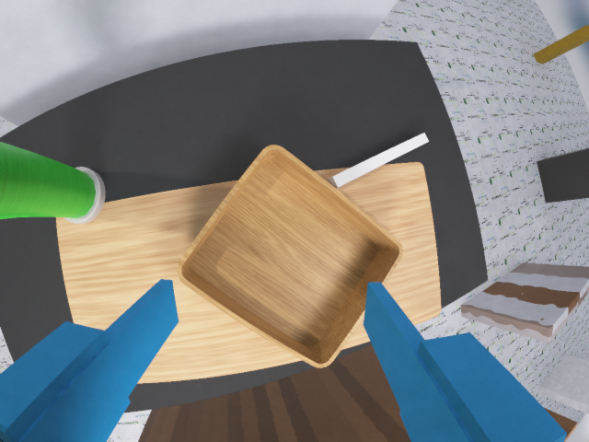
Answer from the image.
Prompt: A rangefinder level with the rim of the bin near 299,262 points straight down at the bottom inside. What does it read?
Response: Roughly 6.7 cm

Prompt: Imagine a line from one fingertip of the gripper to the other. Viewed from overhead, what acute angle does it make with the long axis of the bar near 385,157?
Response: Roughly 28 degrees

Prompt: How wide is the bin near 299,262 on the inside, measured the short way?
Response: Roughly 20.4 cm

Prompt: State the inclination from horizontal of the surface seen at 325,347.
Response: Roughly 90 degrees

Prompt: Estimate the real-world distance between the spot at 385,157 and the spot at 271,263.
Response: Roughly 25.4 cm

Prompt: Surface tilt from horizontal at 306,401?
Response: Roughly 90 degrees

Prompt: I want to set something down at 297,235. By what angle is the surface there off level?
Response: Roughly 0 degrees

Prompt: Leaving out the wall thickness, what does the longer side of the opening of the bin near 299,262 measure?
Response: Roughly 23.6 cm

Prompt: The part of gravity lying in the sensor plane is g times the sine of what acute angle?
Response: Roughly 12 degrees

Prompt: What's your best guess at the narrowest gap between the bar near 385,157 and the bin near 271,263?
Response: Roughly 2.2 cm

